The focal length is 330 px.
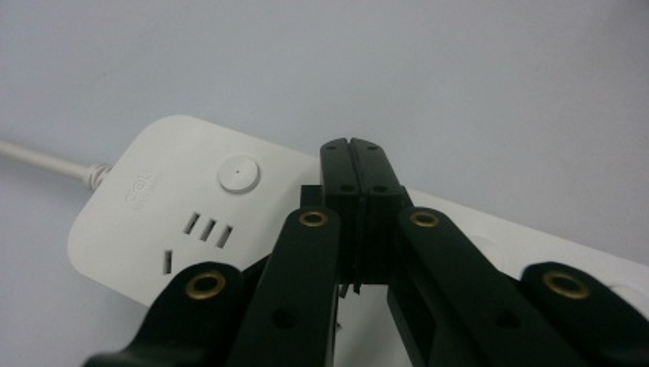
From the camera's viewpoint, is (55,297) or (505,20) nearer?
(55,297)

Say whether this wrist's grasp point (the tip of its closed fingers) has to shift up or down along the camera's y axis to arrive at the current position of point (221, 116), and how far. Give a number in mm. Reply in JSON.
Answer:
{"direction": "up", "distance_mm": 30}

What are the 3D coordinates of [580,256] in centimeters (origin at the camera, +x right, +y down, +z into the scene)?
(8.2, 2.3, 10.6)

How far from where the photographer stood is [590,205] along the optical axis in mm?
144

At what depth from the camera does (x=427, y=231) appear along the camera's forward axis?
0.071 metres

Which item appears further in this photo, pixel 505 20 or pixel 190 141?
pixel 505 20

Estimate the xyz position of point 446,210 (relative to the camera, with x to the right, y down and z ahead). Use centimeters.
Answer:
(4.2, 0.9, 11.4)

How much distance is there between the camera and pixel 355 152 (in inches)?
4.10

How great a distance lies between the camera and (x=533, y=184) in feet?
0.489

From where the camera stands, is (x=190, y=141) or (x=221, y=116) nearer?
(x=190, y=141)

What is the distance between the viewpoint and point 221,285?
6.1cm

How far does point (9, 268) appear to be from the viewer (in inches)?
5.53

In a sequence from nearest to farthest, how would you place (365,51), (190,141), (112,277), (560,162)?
(112,277)
(190,141)
(560,162)
(365,51)

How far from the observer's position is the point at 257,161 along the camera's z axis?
0.125 m

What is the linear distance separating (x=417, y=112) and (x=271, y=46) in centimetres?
9.3

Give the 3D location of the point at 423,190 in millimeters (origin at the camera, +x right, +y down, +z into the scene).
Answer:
(44, 3, 150)

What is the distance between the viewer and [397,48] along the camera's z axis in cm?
19.0

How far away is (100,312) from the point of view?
13.1 centimetres

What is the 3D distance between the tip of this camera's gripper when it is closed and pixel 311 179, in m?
0.016

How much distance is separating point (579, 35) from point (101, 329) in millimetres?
279

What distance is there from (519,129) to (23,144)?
25.1 cm

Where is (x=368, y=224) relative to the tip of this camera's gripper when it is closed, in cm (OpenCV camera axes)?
(0.6, 1.5, -2.6)

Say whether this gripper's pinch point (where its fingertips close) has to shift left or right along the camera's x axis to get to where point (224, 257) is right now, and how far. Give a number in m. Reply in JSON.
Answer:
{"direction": "left", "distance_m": 0.038}

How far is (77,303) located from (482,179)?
18.0cm

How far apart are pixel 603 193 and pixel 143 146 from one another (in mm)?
196

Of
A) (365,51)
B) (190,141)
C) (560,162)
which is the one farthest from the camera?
(365,51)

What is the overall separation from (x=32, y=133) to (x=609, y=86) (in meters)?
0.303
